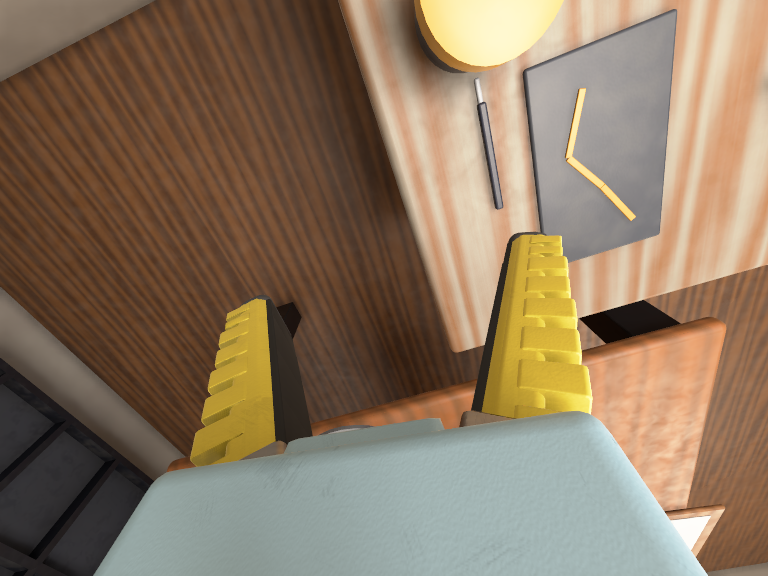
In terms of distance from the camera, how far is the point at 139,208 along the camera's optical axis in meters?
1.127

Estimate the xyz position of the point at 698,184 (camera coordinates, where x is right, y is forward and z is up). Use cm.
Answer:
(42.1, 40.1, 13.8)

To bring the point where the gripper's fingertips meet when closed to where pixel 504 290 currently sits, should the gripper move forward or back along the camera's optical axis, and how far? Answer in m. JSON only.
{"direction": "back", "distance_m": 0.045}

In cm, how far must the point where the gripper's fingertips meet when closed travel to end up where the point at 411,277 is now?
115.1

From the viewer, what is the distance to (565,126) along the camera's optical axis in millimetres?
358

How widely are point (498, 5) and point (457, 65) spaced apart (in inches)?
1.86

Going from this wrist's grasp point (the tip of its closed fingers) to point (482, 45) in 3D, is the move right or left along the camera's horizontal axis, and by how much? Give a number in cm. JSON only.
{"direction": "right", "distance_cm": 8.0}

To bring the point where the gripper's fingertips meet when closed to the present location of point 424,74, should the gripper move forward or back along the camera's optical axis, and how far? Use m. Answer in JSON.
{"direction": "forward", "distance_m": 0.198}

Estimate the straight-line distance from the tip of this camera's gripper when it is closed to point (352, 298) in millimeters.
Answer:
1196

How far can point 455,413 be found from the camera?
60.4 centimetres

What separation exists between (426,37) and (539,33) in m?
0.093

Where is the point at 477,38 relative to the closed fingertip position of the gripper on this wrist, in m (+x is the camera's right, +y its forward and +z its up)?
(0.075, 0.106, 0.207)

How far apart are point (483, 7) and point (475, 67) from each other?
0.127 feet

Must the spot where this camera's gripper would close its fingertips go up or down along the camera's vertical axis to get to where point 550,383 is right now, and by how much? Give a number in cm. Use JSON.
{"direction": "down", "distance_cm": 1.8}

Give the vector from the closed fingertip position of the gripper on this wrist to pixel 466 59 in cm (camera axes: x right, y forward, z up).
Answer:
(6.8, 11.5, 19.6)

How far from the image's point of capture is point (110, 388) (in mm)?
1541

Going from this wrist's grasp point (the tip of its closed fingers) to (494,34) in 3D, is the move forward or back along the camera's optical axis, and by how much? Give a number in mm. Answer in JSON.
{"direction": "forward", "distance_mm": 105}

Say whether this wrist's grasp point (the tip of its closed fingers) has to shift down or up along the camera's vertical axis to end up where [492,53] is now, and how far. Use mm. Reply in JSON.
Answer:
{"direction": "up", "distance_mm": 200}

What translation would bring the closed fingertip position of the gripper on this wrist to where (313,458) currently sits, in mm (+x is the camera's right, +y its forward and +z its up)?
(-14, -90, -27)

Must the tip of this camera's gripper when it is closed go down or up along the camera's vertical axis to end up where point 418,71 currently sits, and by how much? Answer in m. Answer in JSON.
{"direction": "up", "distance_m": 0.245}
